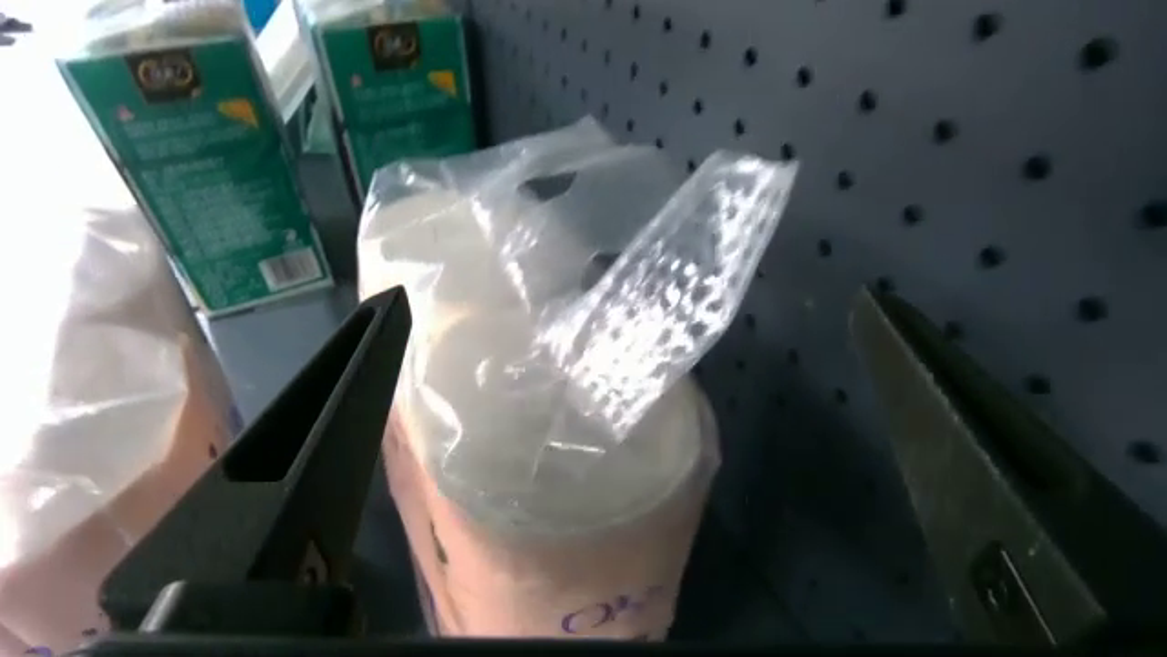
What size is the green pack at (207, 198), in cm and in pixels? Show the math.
Physical size ≈ 20.5 cm
Edges: (150, 38), (247, 308)
Size in the image = √((247 − 150)² + (308 − 38)²) = 287 px
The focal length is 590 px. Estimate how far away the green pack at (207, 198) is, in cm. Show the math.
Distance = focal length × physical size ÷ size in the image = 590 × 20.5 ÷ 287 = 42.1 cm
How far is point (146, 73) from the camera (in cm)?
36.0
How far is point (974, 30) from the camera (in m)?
0.160
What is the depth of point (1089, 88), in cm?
14.3
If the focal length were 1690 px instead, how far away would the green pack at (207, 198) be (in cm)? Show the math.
Distance = focal length × physical size ÷ size in the image = 1690 × 20.5 ÷ 287 = 120.7 cm
